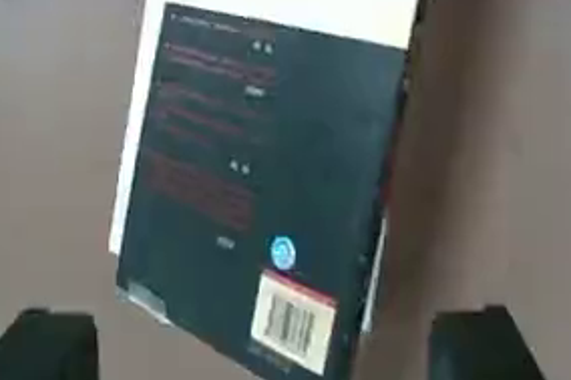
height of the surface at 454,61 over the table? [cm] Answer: 0.0
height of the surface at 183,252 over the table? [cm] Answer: 6.0
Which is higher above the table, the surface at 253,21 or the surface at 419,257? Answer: surface at 253,21
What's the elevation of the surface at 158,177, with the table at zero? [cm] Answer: 6.1
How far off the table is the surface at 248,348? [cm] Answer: 5.8
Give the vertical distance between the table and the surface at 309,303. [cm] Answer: 5.8
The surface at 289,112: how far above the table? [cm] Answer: 6.0
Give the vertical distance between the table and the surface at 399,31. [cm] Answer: 5.8
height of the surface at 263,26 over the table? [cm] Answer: 6.1
